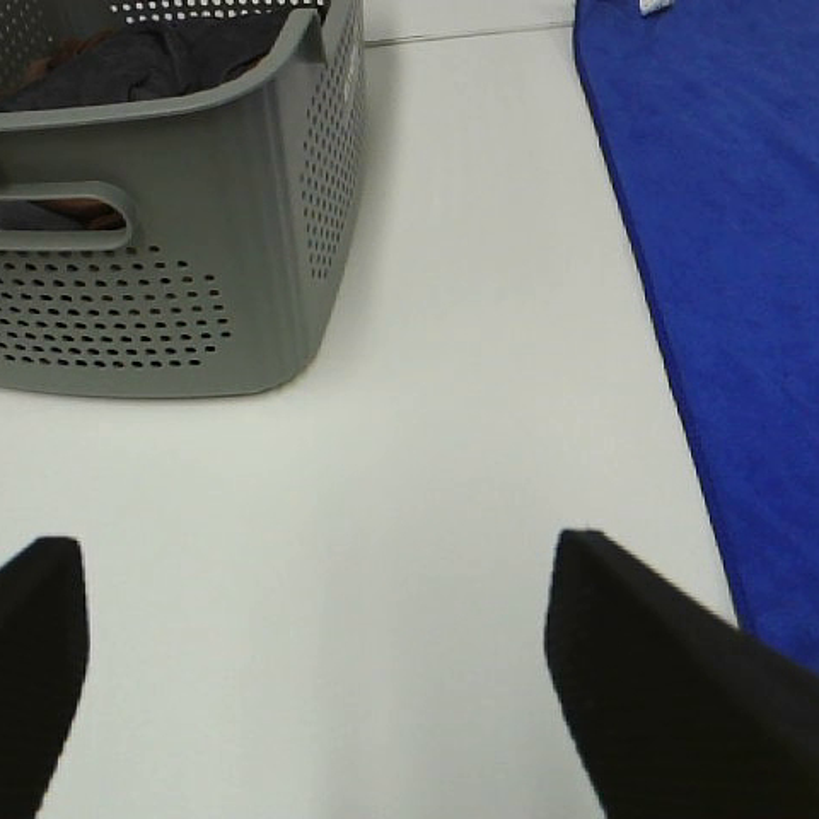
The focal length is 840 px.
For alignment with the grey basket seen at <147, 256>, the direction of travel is left.
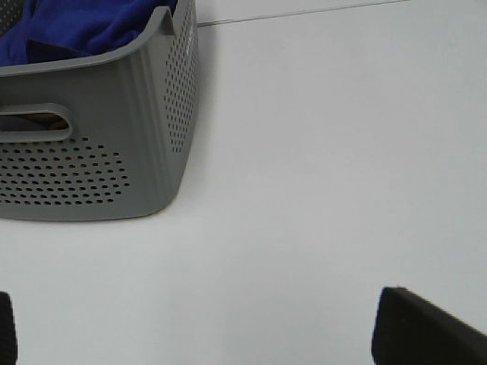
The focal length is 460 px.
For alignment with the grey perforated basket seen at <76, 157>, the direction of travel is left.
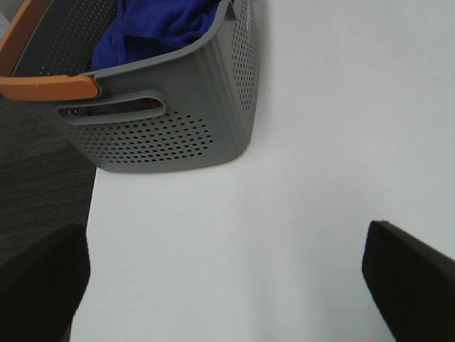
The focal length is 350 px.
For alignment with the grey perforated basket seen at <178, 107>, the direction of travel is left.
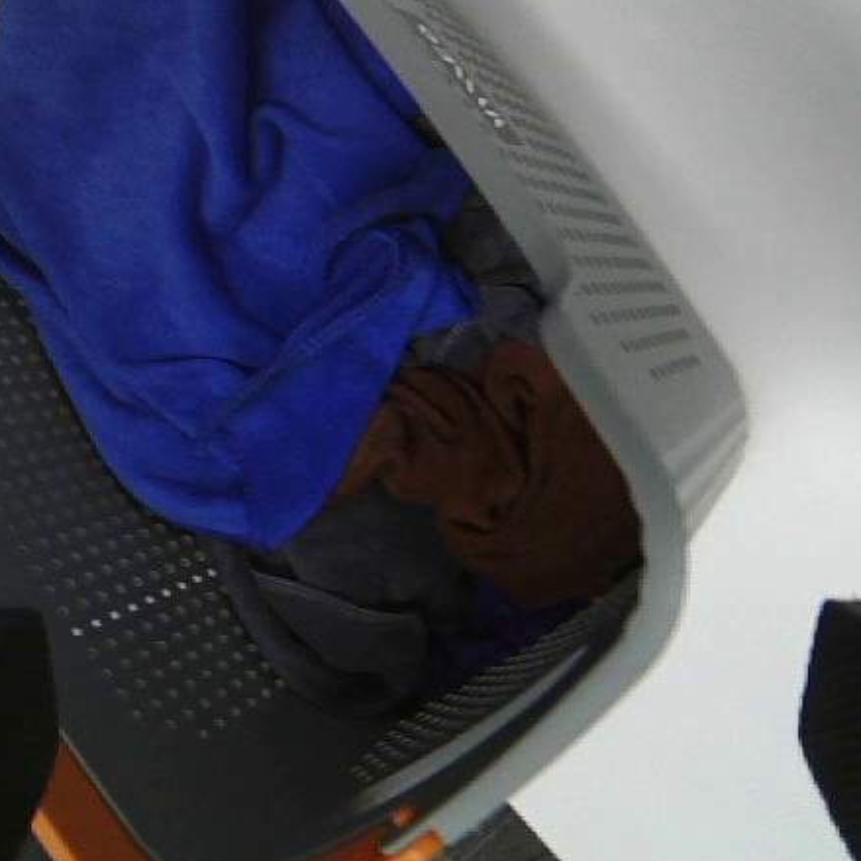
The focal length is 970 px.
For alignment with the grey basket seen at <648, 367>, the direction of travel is right.
